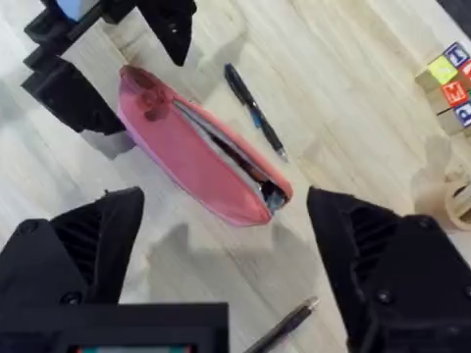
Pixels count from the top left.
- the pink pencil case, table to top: 92 mm.
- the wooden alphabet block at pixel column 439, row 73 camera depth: 457 mm.
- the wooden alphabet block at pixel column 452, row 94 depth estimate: 454 mm.
